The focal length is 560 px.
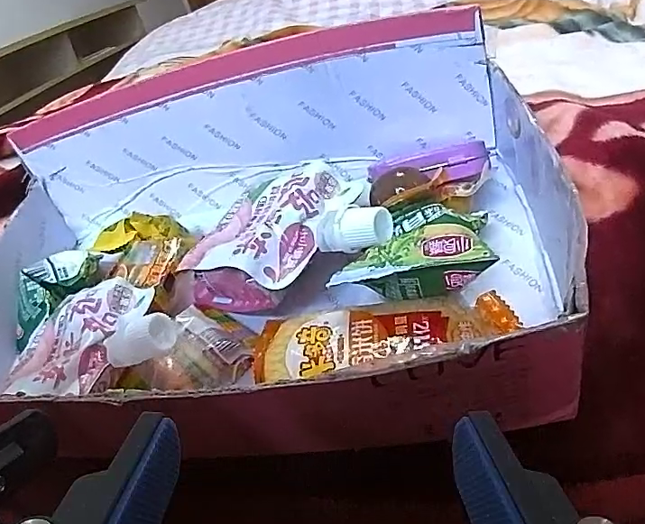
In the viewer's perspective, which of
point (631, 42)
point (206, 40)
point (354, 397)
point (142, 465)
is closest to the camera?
point (142, 465)

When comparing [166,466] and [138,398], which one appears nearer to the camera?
[166,466]

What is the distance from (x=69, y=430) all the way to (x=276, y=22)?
84.5 centimetres

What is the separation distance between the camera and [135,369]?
196mm

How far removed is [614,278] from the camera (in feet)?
0.651

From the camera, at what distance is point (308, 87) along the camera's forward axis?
268 mm

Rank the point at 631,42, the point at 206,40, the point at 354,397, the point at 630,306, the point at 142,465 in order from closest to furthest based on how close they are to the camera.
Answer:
the point at 142,465 → the point at 354,397 → the point at 630,306 → the point at 631,42 → the point at 206,40

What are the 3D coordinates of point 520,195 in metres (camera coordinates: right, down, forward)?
(0.095, -0.032, 0.252)

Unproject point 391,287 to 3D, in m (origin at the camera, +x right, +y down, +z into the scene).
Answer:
(0.024, 0.009, 0.193)

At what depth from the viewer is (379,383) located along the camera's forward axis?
15.2 cm

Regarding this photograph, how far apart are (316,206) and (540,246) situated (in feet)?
0.320

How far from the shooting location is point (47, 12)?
2.007 m

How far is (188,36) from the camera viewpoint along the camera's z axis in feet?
3.343

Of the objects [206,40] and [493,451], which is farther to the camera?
[206,40]

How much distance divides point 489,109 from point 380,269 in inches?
5.04

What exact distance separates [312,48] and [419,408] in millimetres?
176

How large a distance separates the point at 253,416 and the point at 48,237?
0.743 feet

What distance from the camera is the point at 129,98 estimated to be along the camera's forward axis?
0.910 feet

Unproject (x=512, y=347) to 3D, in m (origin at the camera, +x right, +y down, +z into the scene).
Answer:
(0.051, 0.023, 0.142)

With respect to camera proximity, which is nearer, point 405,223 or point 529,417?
point 529,417

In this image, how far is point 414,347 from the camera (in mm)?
180

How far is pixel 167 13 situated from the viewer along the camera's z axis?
9.990ft

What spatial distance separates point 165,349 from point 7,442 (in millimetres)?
68
